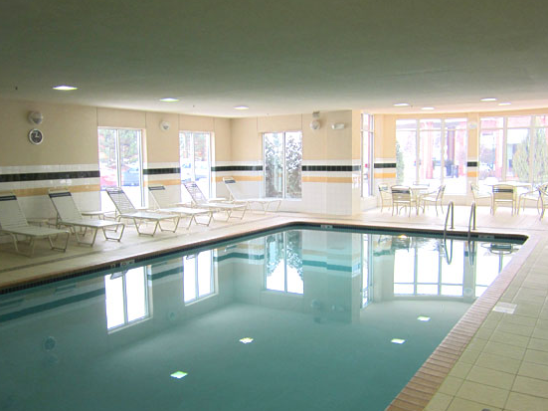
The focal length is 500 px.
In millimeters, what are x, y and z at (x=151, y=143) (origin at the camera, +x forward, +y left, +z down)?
(11266, 2742, -1380)

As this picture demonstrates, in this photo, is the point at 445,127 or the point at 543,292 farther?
the point at 445,127

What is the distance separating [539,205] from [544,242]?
202 inches

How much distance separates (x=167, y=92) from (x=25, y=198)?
3.35m

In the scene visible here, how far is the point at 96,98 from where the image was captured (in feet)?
27.3

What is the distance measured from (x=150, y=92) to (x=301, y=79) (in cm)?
245

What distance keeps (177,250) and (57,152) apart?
3.23m

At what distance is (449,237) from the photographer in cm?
918

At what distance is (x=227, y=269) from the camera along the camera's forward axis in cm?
728

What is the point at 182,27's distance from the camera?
3798 mm

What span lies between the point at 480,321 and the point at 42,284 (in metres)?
4.95

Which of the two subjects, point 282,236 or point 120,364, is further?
point 282,236

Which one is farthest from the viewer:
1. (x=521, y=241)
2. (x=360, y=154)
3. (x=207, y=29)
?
(x=360, y=154)

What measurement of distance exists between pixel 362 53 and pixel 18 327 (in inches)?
171

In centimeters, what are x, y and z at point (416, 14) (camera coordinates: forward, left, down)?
(355, -99, -133)

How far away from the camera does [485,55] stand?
514 cm

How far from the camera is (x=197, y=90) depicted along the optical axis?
7.51m

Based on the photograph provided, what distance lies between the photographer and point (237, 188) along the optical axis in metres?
13.0

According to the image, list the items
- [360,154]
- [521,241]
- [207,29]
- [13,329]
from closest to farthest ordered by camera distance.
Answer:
[207,29] → [13,329] → [521,241] → [360,154]

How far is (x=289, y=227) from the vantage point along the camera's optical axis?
10625mm

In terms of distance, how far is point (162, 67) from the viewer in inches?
216

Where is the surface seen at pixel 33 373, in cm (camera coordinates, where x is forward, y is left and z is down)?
(391, 190, 133)

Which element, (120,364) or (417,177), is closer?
(120,364)
